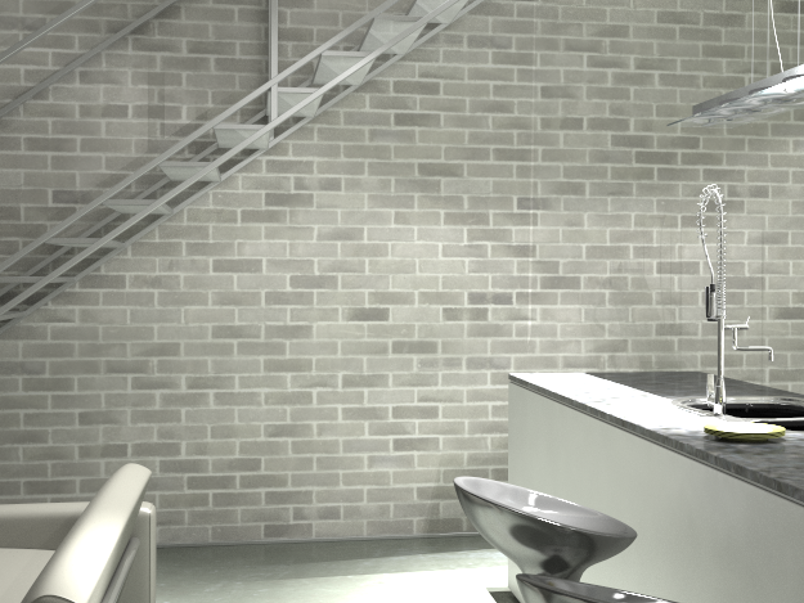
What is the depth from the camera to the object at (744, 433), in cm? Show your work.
Edge pixels: (705, 432), (785, 432)
Physical span across the line of sight ≈ 22.1 cm
Span in the image = 785 − 705 = 80 px
Focal length ≈ 1140 px
Distance = focal length × physical span / span in the image = 1140 × 22.1 / 80 = 314.9 cm
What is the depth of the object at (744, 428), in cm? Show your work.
Edge pixels: (704, 429), (785, 432)
Physical span across the line of sight ≈ 22.3 cm
Span in the image = √((785 − 704)² + (432 − 429)²) = 81 px
Distance = focal length × physical span / span in the image = 1140 × 22.3 / 81 = 313.9 cm
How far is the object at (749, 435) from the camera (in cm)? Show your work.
Edge pixels: (705, 432), (783, 437)
Physical span across the line of sight ≈ 21.4 cm
Span in the image = √((783 − 705)² + (437 − 432)²) = 78 px
Distance = focal length × physical span / span in the image = 1140 × 21.4 / 78 = 312.8 cm
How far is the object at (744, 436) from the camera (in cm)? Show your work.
Edge pixels: (706, 434), (783, 437)
Physical span across the line of sight ≈ 20.9 cm
Span in the image = √((783 − 706)² + (437 − 434)²) = 77 px
Distance = focal length × physical span / span in the image = 1140 × 20.9 / 77 = 309.4 cm
